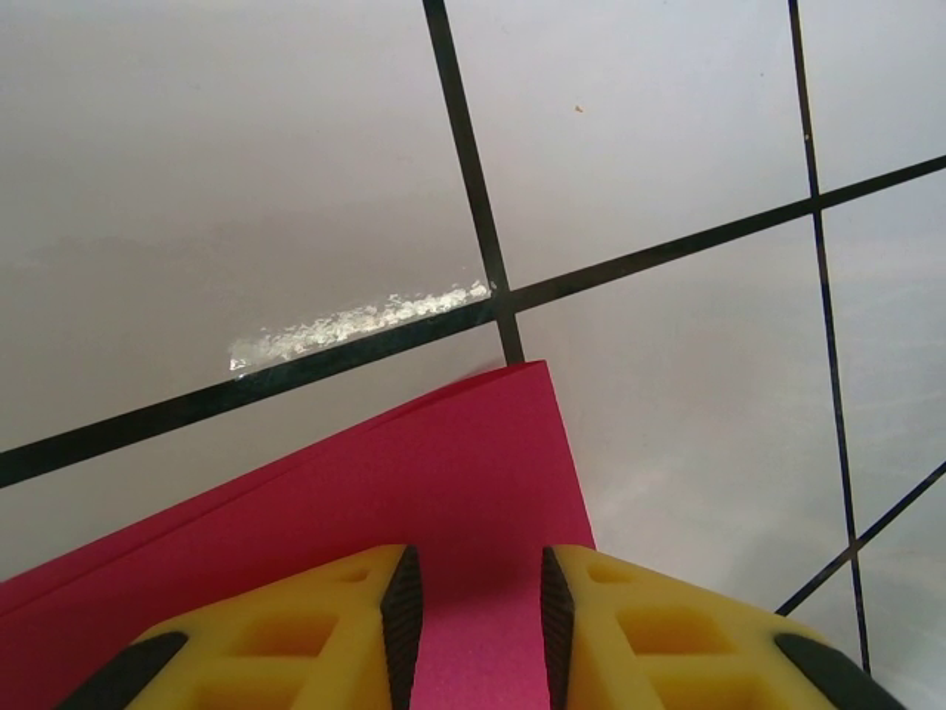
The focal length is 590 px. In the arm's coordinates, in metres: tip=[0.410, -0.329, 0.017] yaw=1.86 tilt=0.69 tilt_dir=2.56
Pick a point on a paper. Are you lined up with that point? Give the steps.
Paper: pixel (442, 475)
Spot straight below the gripper: (462, 561)
Offset right in the picture: about -0.004 m
Offset up in the picture: about 0.015 m
Picture right, in the arm's axes = (cos(yaw), sin(yaw)) = (cos(1.86), sin(1.86)) = (-0.285, 0.958)
Picture up, in the arm's axes = (-sin(yaw), cos(yaw)) = (-0.958, -0.285)
Move = offset right * picture right + offset up * picture up = -0.004 * (-0.285, 0.958) + 0.015 * (-0.958, -0.285) = (-0.013, -0.008) m
New position = tip + move = (0.410, -0.329) + (-0.013, -0.008) = (0.397, -0.337) m
Length of the move = sqrt((-0.013)^2 + (-0.008)^2) = 0.015 m
Lined up (within 0.02 m)? 0.015 < 0.02, so yes
